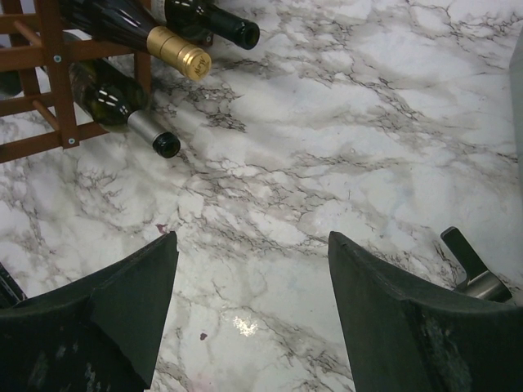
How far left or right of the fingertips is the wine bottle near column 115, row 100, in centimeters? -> 17.0 centimeters to the left
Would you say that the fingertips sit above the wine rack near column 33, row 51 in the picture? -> No
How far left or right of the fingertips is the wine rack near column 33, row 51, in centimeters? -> 23.6 centimeters to the left
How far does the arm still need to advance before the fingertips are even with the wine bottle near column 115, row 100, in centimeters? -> Approximately 25.5 centimeters
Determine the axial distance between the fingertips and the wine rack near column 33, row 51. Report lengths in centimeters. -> Approximately 25.5 centimeters
